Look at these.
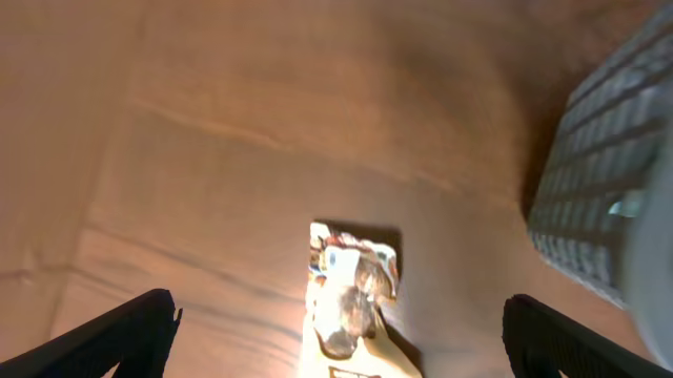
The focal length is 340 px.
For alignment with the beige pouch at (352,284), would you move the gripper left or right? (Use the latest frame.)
right
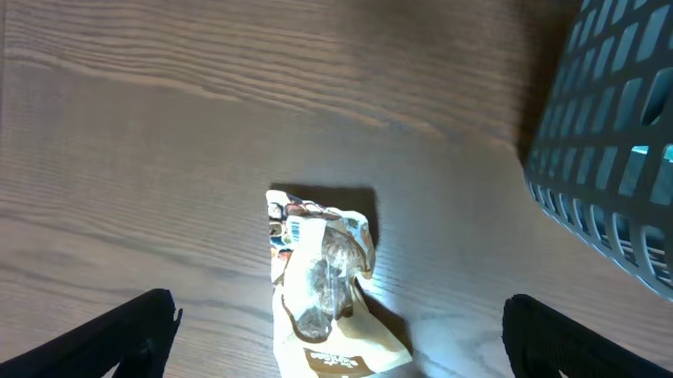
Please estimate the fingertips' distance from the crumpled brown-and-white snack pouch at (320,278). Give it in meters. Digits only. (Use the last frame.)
0.258
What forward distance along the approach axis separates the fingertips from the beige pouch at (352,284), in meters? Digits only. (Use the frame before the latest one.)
0.244
